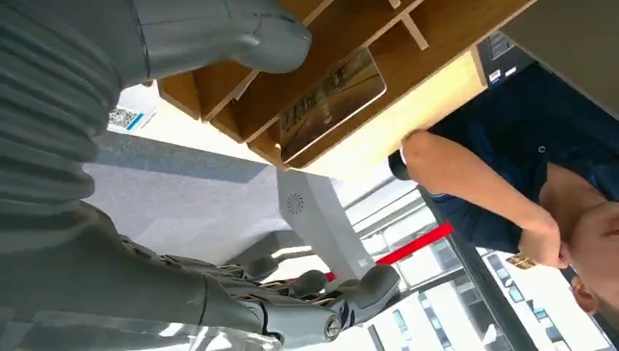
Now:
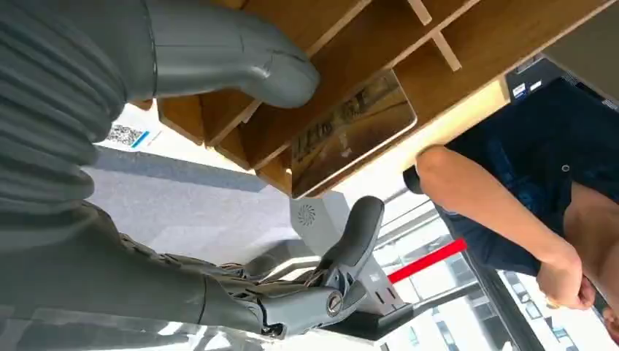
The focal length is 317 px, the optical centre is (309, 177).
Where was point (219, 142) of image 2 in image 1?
[214, 117]
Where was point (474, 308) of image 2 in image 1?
[460, 293]
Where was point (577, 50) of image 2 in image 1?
[537, 35]
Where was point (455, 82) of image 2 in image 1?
[424, 59]
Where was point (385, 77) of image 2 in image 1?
[361, 55]
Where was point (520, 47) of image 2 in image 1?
[478, 28]
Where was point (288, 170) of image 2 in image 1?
[277, 145]
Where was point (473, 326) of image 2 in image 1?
[459, 311]
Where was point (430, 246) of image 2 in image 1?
[417, 234]
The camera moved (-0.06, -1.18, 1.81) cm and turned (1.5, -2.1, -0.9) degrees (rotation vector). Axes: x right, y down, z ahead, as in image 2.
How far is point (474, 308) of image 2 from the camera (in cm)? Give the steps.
In image 1: (460, 293)
Lens distortion: small
With the camera's turn undone = (460, 293) rotated by (-1.5, 2.1, 0.9) degrees = (474, 307)
Parallax in y = 307 − 308 = -1 px, too small to triangulate
Depth by eye ≈ 296.7 cm
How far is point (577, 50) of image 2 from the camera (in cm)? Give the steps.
In image 1: (537, 35)
Lens distortion: small
With the camera's turn undone = (537, 35) rotated by (-1.5, 2.1, 0.9) degrees = (555, 45)
Parallax in x = 555 − 577 = -22 px
Pixels from centre = 555 − 309 = 246 px
Depth = (focal length × move right − pixels from centre × move ahead) ÷ parallax = (317 × (-0.06) − 246 × 1.81) ÷ (-22) = (-19.02 − 445.26) ÷ (-22) = -464.28 ÷ (-22) = 21.1 cm
